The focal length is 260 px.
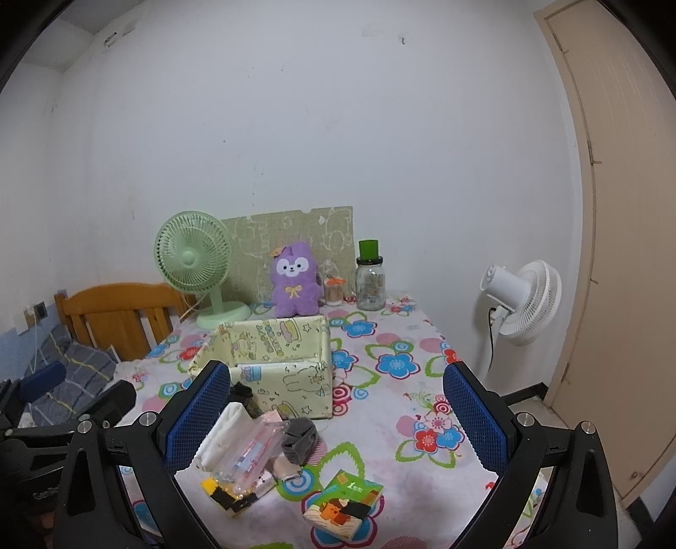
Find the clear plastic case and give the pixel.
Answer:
[253, 454]

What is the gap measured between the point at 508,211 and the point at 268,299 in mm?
913

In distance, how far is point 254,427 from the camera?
0.854ft

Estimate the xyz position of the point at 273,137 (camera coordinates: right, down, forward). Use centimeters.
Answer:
(-19.0, -46.3, 68.0)

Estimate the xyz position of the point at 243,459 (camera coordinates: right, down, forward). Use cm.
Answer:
(-9.8, 18.1, 22.0)

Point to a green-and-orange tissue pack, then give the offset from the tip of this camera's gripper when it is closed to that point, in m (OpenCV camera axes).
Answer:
(343, 504), offset (0.006, 0.170, 0.057)

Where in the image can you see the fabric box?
(278,359)

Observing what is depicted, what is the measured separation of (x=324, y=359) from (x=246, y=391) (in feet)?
0.353

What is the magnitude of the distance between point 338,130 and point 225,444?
0.805 meters

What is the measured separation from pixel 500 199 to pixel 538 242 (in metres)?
0.273

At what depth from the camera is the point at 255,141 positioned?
0.680 m

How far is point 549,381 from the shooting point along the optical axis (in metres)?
1.026

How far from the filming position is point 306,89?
2.073 ft

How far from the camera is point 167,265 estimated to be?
563mm

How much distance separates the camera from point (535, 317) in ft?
1.892

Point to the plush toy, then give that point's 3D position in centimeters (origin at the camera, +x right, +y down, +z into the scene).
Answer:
(295, 280), at (-10.9, -2.4, 69.8)

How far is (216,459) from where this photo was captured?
8.34 inches

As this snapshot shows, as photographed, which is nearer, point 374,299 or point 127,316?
point 374,299

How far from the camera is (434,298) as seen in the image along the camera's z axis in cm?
85.6

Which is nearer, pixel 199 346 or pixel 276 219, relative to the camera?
pixel 199 346
